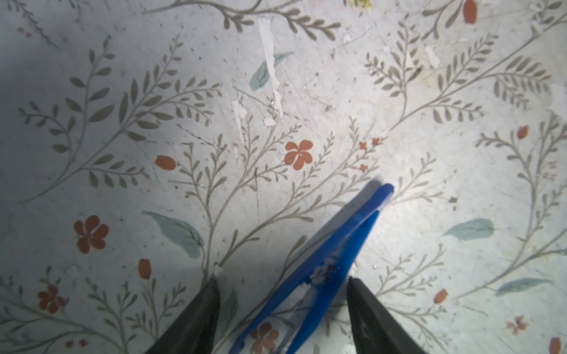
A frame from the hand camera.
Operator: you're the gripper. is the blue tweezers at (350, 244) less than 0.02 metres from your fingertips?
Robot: no
